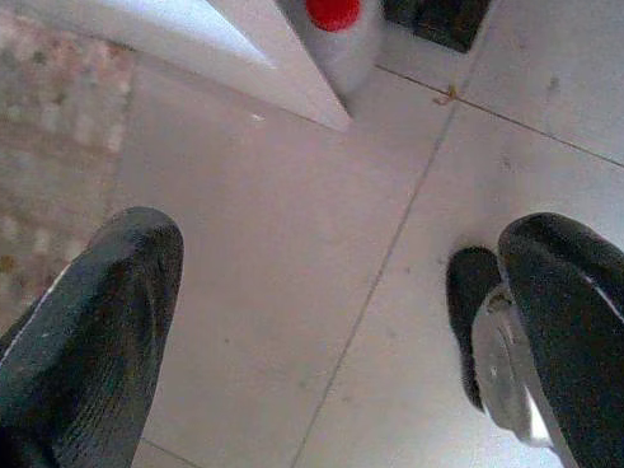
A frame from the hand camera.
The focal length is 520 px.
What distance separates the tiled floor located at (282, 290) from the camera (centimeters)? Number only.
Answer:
67.0
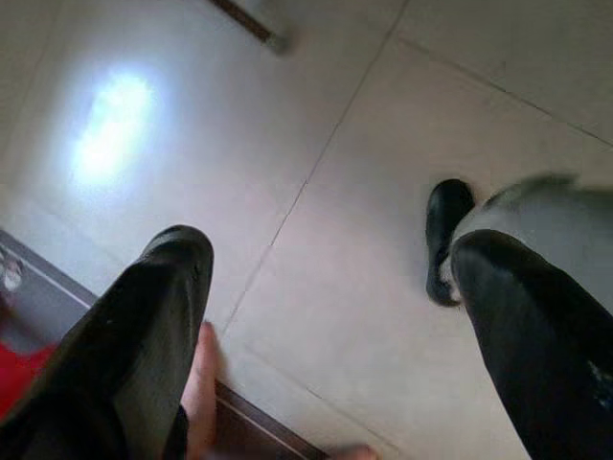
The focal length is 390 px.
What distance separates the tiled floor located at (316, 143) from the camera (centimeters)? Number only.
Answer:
63.2
